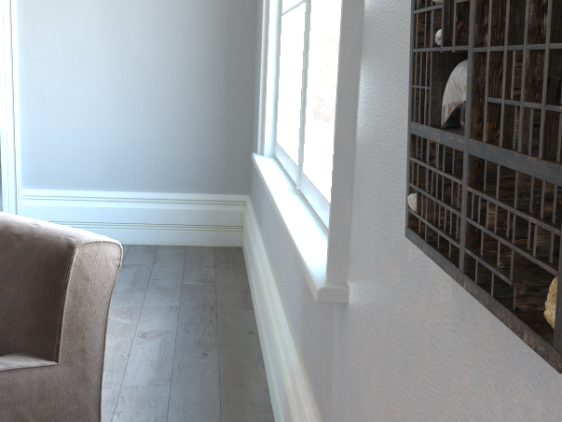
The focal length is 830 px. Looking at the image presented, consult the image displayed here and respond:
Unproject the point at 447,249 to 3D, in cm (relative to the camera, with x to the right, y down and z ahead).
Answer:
(18, 4, 90)

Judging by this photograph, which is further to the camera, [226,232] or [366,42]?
[226,232]

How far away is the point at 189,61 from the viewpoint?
5.45 metres

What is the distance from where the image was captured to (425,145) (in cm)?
96

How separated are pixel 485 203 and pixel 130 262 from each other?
4478 millimetres

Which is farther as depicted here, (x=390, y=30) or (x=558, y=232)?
(x=390, y=30)

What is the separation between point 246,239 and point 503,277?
14.5 ft

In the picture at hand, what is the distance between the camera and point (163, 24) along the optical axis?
5.39 metres

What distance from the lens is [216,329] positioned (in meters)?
3.88

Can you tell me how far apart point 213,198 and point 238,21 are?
1164 mm

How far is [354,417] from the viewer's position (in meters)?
1.63

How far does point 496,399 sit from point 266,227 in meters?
3.26

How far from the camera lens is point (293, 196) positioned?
2933 mm

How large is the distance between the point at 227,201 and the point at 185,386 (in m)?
2.56

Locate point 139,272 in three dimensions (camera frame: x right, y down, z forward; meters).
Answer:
(-0.84, 0.36, 4.86)

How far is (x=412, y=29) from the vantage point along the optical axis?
984 mm

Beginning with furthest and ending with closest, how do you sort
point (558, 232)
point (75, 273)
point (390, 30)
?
1. point (75, 273)
2. point (390, 30)
3. point (558, 232)

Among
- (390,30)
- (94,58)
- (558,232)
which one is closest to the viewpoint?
(558,232)

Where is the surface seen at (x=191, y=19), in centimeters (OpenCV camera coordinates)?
(-58, -124, 540)

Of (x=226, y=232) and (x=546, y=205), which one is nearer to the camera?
(x=546, y=205)

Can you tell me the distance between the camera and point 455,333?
101cm

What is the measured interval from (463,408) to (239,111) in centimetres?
468

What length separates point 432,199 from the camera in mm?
905
